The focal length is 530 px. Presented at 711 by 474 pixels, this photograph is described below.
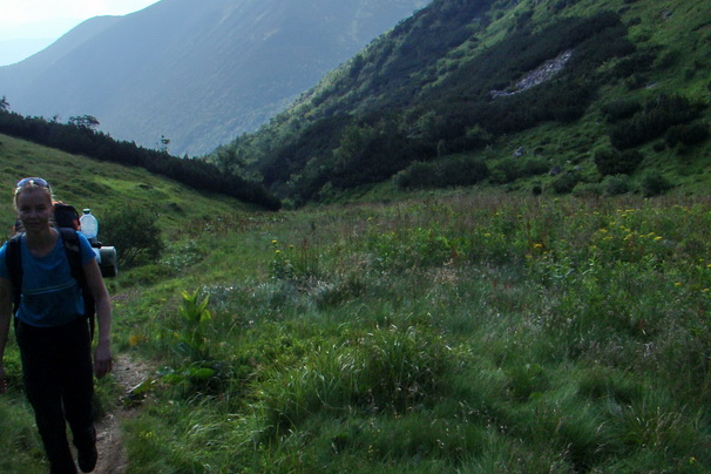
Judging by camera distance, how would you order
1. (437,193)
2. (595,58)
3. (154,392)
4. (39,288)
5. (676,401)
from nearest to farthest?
1. (39,288)
2. (676,401)
3. (154,392)
4. (437,193)
5. (595,58)

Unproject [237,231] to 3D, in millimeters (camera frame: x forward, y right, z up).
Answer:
(20315, -4551, 181)

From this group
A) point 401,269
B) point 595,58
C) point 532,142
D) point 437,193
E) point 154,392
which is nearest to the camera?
point 154,392

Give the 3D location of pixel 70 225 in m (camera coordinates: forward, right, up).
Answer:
(3.74, -2.05, 0.08)

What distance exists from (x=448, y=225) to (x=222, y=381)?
707cm

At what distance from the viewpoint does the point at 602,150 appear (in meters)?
39.5

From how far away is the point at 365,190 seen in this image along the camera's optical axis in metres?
58.9

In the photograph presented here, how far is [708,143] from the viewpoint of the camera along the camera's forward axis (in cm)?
3499

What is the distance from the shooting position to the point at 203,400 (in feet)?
14.1

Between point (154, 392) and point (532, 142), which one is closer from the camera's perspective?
point (154, 392)

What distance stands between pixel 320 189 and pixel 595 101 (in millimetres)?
30123

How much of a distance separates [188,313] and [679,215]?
9.14 meters

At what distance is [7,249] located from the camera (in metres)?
3.18

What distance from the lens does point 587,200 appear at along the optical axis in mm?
14671

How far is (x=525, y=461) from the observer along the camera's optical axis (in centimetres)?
304

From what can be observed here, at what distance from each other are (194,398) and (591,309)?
394 centimetres

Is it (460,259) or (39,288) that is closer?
(39,288)

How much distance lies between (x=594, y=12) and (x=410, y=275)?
81.2 m

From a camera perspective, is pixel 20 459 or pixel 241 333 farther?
pixel 241 333

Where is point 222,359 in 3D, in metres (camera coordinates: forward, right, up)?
(4.89, -1.26, -1.15)

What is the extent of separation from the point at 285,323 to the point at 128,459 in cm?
253

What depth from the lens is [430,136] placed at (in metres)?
62.5

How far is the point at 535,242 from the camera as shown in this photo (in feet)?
30.2
